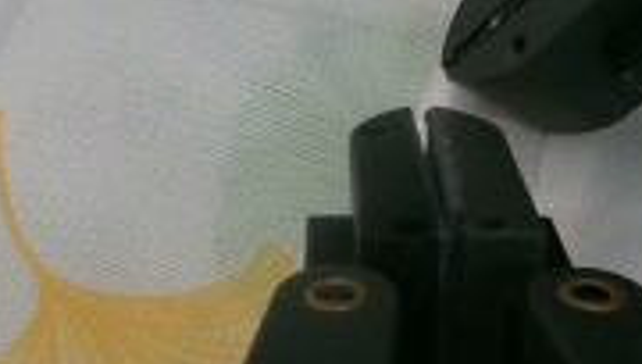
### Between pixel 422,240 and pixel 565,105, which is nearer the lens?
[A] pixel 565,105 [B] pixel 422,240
B

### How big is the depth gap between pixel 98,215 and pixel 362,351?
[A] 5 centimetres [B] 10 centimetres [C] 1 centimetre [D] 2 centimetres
A

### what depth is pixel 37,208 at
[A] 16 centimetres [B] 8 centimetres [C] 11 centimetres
C

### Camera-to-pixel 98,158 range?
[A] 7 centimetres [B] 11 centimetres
B

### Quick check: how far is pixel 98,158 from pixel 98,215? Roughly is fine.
1 centimetre

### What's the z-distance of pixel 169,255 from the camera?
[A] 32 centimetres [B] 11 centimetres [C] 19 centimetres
B

